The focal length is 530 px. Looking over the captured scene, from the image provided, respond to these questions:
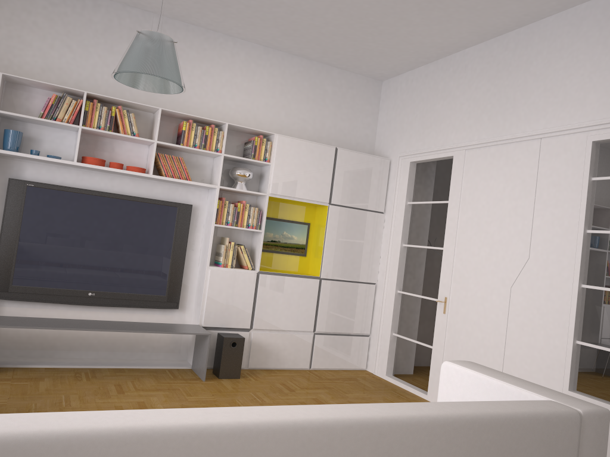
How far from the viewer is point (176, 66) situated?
10.9ft

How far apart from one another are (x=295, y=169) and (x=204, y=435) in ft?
14.6

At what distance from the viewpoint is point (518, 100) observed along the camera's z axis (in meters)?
4.61

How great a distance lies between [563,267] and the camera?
3.99 m

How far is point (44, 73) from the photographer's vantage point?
4946 millimetres

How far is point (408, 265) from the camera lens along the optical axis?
6154mm

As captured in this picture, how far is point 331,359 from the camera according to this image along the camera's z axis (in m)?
5.88

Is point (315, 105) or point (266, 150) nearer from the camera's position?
point (266, 150)

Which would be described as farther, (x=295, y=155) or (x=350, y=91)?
(x=350, y=91)

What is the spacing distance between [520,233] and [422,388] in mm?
2120

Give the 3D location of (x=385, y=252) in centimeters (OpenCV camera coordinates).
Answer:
(92, 40, 608)

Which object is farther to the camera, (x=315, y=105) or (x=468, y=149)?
(x=315, y=105)

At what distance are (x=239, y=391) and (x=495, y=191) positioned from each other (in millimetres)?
2874

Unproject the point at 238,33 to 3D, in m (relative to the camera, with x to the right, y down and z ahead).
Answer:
(-0.71, -1.96, 5.64)

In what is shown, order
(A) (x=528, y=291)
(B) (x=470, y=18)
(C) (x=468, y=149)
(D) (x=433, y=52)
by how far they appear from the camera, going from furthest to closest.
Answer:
1. (D) (x=433, y=52)
2. (C) (x=468, y=149)
3. (B) (x=470, y=18)
4. (A) (x=528, y=291)

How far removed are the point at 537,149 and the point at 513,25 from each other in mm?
1183

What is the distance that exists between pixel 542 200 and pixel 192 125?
330 cm

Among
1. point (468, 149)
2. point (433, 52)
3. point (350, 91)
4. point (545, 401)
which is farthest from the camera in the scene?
point (350, 91)

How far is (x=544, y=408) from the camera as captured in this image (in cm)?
195

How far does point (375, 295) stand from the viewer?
20.1ft

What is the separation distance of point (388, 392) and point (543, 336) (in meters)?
1.74

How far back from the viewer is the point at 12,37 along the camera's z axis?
4826 millimetres

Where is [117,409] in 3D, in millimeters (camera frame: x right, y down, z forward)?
(-1362, 1390, 3827)
